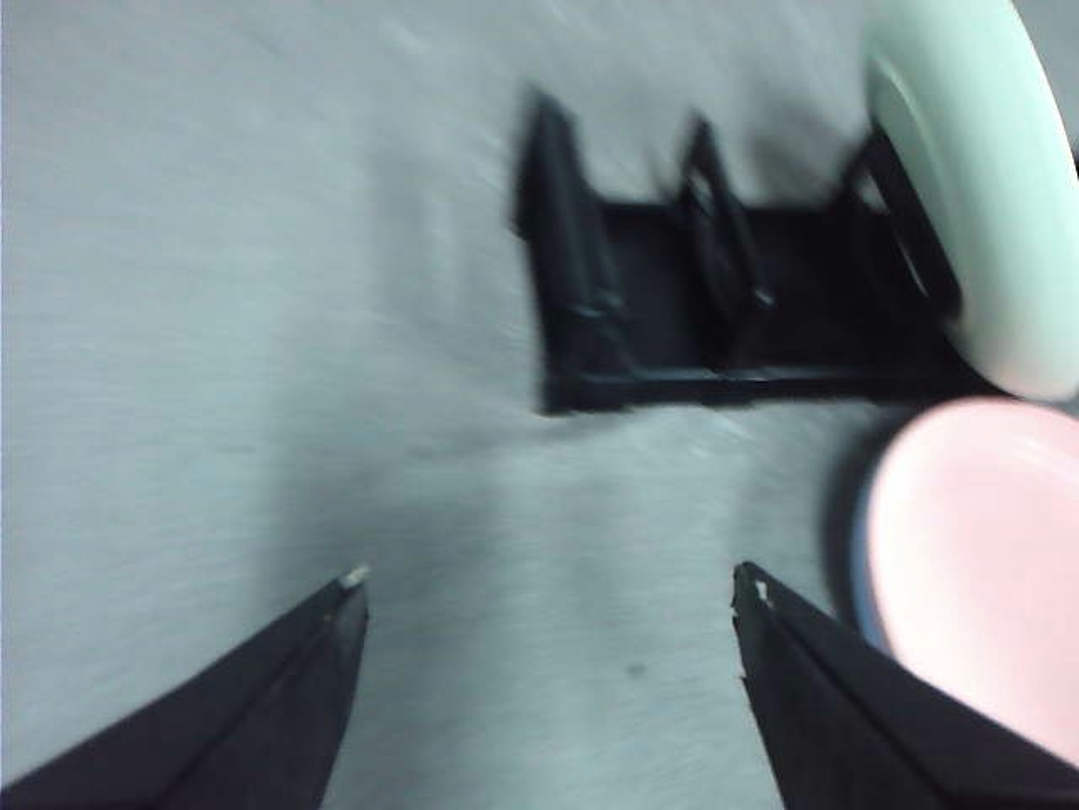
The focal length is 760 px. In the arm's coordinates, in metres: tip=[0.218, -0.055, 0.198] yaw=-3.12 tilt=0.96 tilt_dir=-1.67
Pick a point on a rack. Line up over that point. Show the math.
Rack: at (708, 296)
Spot straight below the gripper: (468, 771)
Error right in the image ≈ 0.102 m
Error up in the image ≈ 0.208 m
Image right, in the arm's axes = (cos(yaw), sin(yaw)) = (cos(-3.12), sin(-3.12)) = (-1.000, -0.022)
Image up, in the arm's axes = (-sin(yaw), cos(yaw)) = (0.022, -1.000)
Move = error right × image right + error up × image up = 0.102 × (-1.000, -0.022) + 0.208 × (0.022, -1.000) = (-0.097, -0.210) m
New position = tip + move = (0.218, -0.055) + (-0.097, -0.210) = (0.121, -0.265) m
Length of the move = √((-0.097)² + (-0.210)²) = 0.231 m
Already lined up (within 0.02 m)? 0.231 ≥ 0.02, so no
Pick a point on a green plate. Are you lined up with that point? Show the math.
Green plate: at (978, 188)
Spot straight below the gripper: (468, 771)
Error right in the image ≈ 0.160 m
Error up in the image ≈ 0.173 m
Image right, in the arm's axes = (cos(yaw), sin(yaw)) = (cos(-3.12), sin(-3.12)) = (-1.000, -0.022)
Image up, in the arm's axes = (-sin(yaw), cos(yaw)) = (0.022, -1.000)
Move = error right × image right + error up × image up = 0.160 × (-1.000, -0.022) + 0.173 × (0.022, -1.000) = (-0.156, -0.177) m
New position = tip + move = (0.218, -0.055) + (-0.156, -0.177) = (0.062, -0.232) m
Length of the move = √((-0.156)² + (-0.177)²) = 0.236 m
Lined up (within 0.02 m)? 0.236 ≥ 0.02, so no
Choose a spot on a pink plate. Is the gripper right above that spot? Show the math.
Pink plate: at (987, 557)
Spot straight below the gripper: (468, 771)
Error right in the image ≈ 0.227 m
Error up in the image ≈ 0.092 m
Image right, in the arm's axes = (cos(yaw), sin(yaw)) = (cos(-3.12), sin(-3.12)) = (-1.000, -0.022)
Image up, in the arm's axes = (-sin(yaw), cos(yaw)) = (0.022, -1.000)
Move = error right × image right + error up × image up = 0.227 × (-1.000, -0.022) + 0.092 × (0.022, -1.000) = (-0.225, -0.097) m
New position = tip + move = (0.218, -0.055) + (-0.225, -0.097) = (-0.007, -0.152) m
Length of the move = √((-0.225)² + (-0.097)²) = 0.245 m
Lined up (within 0.02 m)? 0.245 ≥ 0.02, so no
